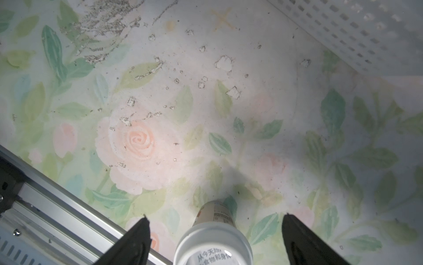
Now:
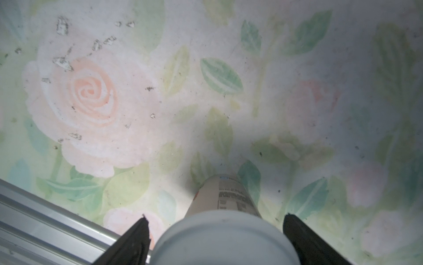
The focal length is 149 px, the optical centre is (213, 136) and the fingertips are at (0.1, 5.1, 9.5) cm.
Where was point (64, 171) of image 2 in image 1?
[107, 186]
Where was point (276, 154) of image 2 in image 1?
[248, 194]
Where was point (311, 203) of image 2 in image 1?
[268, 229]
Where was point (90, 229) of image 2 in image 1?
[114, 230]
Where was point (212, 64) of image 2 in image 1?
[215, 136]
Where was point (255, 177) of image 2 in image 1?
[234, 207]
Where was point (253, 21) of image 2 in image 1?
[240, 118]
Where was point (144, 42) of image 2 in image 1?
[178, 118]
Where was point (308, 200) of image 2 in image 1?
[266, 227]
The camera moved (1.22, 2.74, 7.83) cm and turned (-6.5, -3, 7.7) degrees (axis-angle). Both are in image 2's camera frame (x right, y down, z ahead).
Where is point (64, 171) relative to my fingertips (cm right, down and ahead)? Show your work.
In image 1: (107, 186)
Lens distortion: small
With the camera's turn undone = (107, 186) rotated by (6.5, 3, -7.7) degrees = (128, 179)
Parallax in x = 128 - 64 = 64 px
Pixels from centre = 128 - 213 = -85 px
Depth = (focal length × move right - pixels from centre × move ahead) / parallax = (149 × 1.22 - (-85) × 7.83) / 64 = (181.78 - (-665.55)) / 64 = 847.33 / 64 = 13.2 cm
Right of the camera ≈ -13.2 cm
Down from the camera ≈ 2.8 cm
Offset = (right, down, depth) - fingertips = (-13.2, 2.8, 13.2) - (0.1, 5.1, 9.5) = (-13.3, -2.3, 3.7) cm
Is that point where the fingertips would close? no
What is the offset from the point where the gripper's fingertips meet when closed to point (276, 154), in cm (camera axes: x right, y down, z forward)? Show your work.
In image 1: (248, 194)
Lens distortion: small, but non-square pixels can throw off triangulation
Estimated depth ≈ 12.3 cm
Right of the camera = (x - centre x) × depth / focal length = (276 - 213) × 12.3 / 149 = 5.2 cm
Down from the camera = (y - centre y) × depth / focal length = (154 - 136) × 12.3 / 149 = 1.5 cm
Offset = (right, down, depth) - fingertips = (5.2, 1.5, 12.3) - (0.1, 5.1, 9.5) = (5.1, -3.6, 2.8) cm
Is that point where the fingertips would close? no
